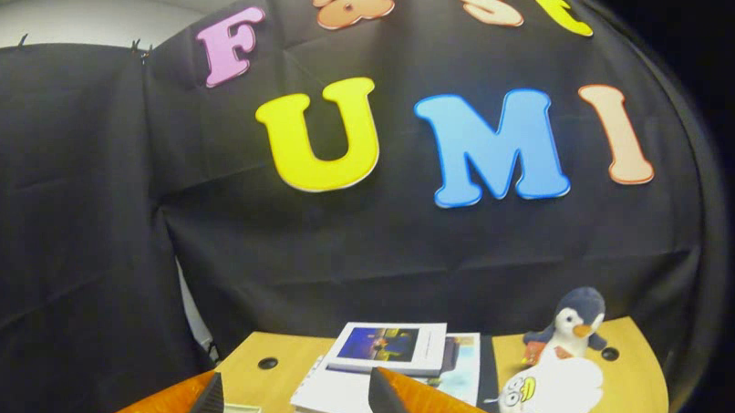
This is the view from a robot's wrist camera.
### What's the depth of the spot at pixel <324, 382> in this frame? No need to be exact.
about 0.46 m

### Could you estimate how far the spot at pixel <529, 230> is from the camera? No need to be exact.
about 0.67 m

### I'd like the distance from the camera to the spot at pixel <305, 62>. No need to be exact.
about 0.74 m

### Depth reading at the spot at pixel <387, 327>? No need to be exact.
about 0.60 m

